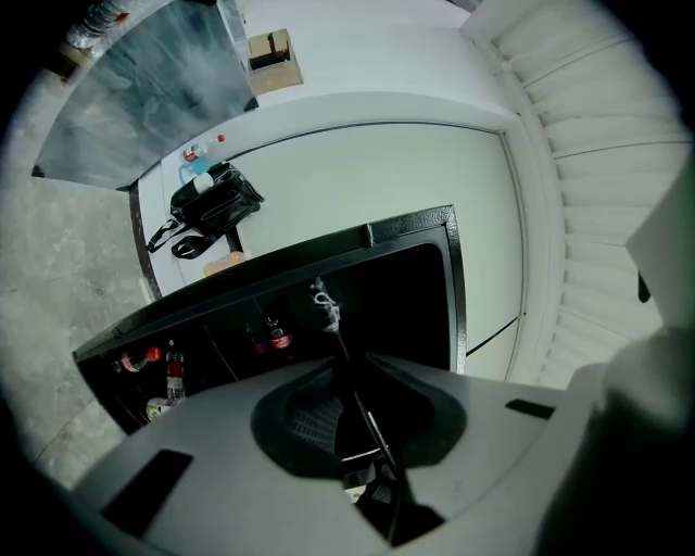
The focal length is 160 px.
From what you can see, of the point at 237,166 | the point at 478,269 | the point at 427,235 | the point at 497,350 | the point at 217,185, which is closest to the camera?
the point at 427,235

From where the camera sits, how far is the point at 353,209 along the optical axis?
78.0 cm

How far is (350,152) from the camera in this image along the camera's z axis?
0.73 meters

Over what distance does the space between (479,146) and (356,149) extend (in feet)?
3.27

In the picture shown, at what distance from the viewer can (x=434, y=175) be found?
823 mm

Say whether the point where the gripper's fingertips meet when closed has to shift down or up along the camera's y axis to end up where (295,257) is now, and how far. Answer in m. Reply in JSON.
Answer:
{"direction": "up", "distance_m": 0.070}

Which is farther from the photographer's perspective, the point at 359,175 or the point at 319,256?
the point at 359,175

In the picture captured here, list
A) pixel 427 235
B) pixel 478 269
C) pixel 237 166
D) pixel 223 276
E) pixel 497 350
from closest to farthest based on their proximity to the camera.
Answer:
pixel 223 276
pixel 427 235
pixel 237 166
pixel 478 269
pixel 497 350

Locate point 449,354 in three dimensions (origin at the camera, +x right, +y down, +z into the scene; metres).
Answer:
(0.143, 0.115, 0.207)

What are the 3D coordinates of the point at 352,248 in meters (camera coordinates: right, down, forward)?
(0.001, -0.027, 0.152)

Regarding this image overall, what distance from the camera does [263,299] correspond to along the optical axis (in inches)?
17.08

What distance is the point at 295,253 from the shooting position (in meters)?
0.14

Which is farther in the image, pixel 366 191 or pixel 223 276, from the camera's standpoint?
pixel 366 191

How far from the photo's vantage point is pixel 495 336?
1.19 m

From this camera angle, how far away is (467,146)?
83.0 cm

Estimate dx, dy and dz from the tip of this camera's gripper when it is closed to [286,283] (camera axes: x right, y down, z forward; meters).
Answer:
(-0.068, -0.046, 0.036)

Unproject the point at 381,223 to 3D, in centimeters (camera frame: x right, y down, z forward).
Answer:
(3.0, -5.2, 15.3)

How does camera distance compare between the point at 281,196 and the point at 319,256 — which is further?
the point at 281,196

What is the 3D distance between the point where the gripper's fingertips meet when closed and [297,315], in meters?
0.41

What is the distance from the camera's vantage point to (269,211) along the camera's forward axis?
28.22 inches

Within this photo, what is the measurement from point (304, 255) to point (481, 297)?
138.5 cm

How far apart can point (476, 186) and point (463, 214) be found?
0.27m

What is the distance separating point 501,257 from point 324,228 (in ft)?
4.44

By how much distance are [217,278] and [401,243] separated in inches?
7.27

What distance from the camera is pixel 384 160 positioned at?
0.76 m

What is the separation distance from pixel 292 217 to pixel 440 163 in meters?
0.93

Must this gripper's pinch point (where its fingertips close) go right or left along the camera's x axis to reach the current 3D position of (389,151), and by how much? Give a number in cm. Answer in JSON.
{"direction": "right", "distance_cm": 20.1}
